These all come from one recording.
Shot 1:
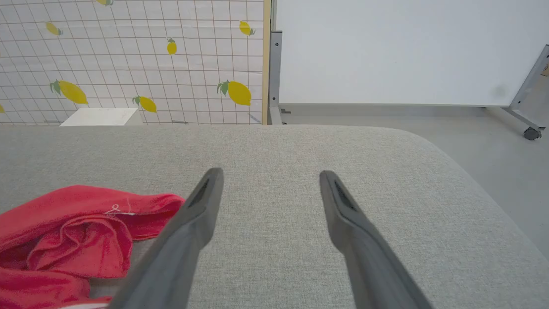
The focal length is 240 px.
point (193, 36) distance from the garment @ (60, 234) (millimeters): 696
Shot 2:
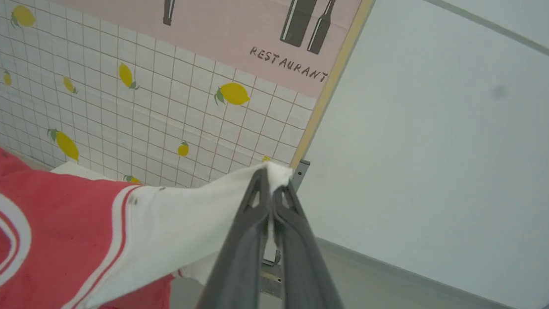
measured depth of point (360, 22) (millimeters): 471
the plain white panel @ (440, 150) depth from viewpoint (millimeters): 742
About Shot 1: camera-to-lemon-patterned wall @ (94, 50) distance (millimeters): 733
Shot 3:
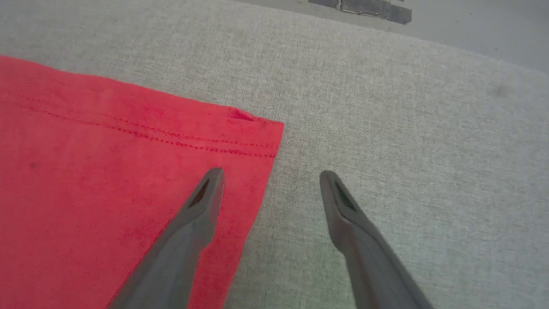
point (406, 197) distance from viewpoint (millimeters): 125
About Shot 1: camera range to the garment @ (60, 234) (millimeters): 187
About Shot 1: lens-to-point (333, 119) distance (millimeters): 1144
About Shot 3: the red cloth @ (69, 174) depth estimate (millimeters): 107
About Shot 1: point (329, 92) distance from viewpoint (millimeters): 1090
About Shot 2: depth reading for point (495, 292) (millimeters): 955
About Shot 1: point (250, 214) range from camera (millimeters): 243
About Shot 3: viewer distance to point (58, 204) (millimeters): 103
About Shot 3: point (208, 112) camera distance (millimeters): 125
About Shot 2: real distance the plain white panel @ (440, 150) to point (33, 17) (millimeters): 1169
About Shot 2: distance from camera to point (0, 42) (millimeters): 605
